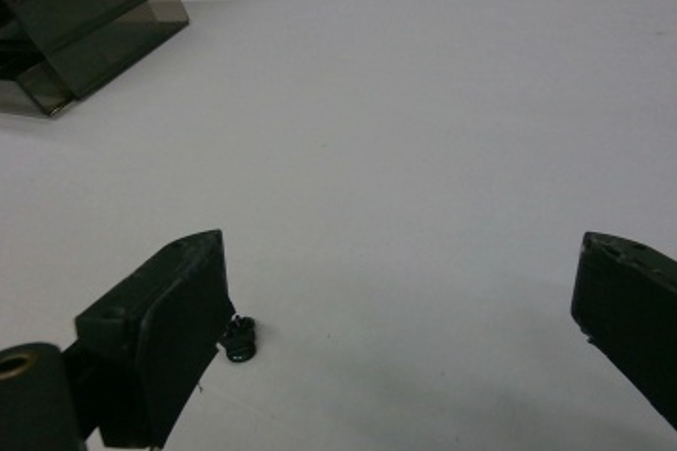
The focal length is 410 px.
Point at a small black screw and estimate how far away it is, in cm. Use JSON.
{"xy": [240, 338], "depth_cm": 14.1}
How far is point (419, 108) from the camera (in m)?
0.22
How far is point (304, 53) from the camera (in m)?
0.29
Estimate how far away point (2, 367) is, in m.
0.05
